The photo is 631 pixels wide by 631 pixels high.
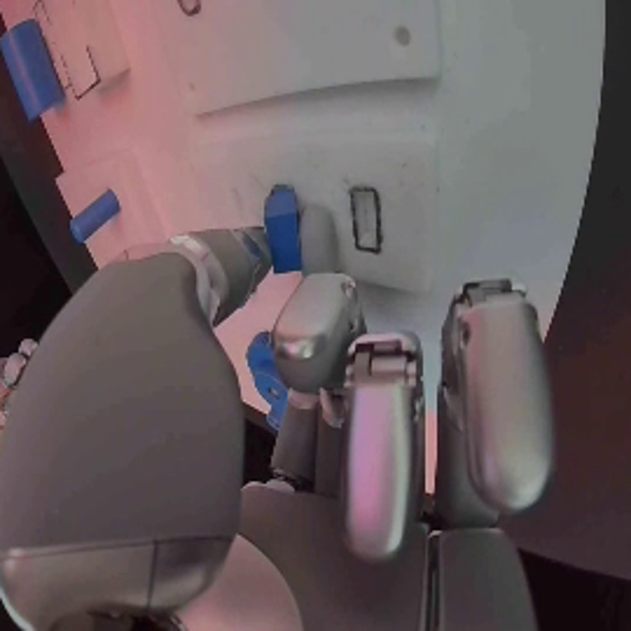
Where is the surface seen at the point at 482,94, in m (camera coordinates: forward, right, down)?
(0.085, 0.054, -0.054)

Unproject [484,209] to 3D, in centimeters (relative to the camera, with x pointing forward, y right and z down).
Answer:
(10.6, 6.2, -3.0)

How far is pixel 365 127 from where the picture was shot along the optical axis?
108mm

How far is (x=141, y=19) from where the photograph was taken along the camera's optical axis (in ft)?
0.381

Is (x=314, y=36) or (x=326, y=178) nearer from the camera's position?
(x=314, y=36)

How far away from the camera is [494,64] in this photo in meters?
0.078

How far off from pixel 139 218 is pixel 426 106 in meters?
0.194

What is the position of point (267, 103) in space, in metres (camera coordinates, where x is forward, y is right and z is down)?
(0.120, -0.018, -0.070)

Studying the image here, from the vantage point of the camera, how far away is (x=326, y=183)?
124 mm

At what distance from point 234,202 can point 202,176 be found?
2.3 cm

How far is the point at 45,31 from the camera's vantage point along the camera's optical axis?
0.431 feet

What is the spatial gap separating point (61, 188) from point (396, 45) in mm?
321

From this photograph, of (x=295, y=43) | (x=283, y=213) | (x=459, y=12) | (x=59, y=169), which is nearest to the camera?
(x=459, y=12)

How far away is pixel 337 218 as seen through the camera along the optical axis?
0.131m

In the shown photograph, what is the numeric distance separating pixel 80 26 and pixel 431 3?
0.167 m

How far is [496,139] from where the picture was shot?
0.297ft

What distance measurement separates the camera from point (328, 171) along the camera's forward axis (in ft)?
0.393

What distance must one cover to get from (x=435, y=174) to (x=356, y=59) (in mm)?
41

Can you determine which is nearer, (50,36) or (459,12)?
(459,12)

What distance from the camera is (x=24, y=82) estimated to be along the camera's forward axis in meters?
0.140

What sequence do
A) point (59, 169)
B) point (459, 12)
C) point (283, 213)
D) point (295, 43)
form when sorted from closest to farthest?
point (459, 12), point (295, 43), point (283, 213), point (59, 169)

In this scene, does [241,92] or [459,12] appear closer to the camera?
[459,12]
